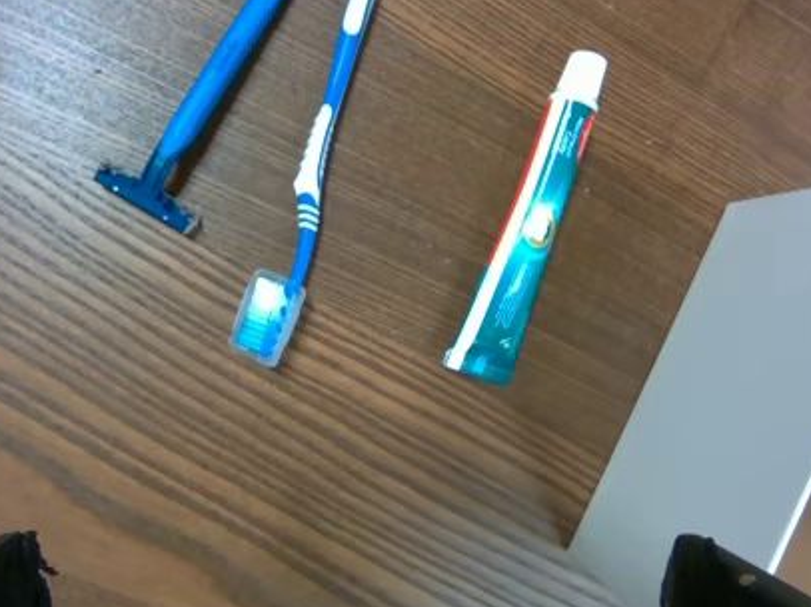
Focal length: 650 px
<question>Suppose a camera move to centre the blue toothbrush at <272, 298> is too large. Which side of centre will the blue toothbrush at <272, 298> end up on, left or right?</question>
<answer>right</answer>
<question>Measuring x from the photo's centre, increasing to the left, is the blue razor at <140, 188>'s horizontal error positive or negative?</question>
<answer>positive</answer>
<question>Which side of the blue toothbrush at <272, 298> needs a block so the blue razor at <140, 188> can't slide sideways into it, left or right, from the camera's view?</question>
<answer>left</answer>
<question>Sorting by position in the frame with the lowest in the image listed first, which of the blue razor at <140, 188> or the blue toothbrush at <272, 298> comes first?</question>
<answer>the blue toothbrush</answer>
